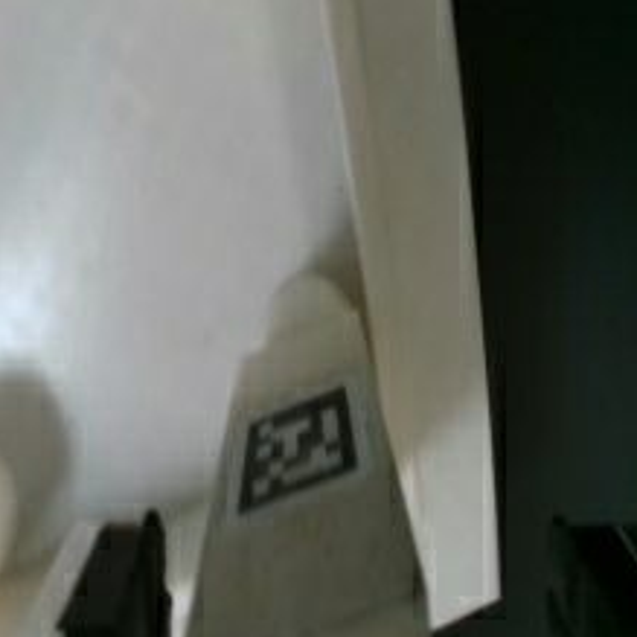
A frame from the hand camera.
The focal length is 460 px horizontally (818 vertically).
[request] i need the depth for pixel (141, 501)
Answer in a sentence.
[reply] Pixel (141, 501) sits about 5.8in away.
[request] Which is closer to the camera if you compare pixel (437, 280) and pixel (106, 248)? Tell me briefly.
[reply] Closer: pixel (437, 280)
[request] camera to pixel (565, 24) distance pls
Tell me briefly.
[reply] Roughly 5.2in.
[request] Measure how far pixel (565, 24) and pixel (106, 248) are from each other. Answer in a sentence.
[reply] That's roughly 5.4in.
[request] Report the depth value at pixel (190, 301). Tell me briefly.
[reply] Maybe 5.4in.
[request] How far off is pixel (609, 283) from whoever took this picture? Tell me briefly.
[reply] Looks like 5.7in.
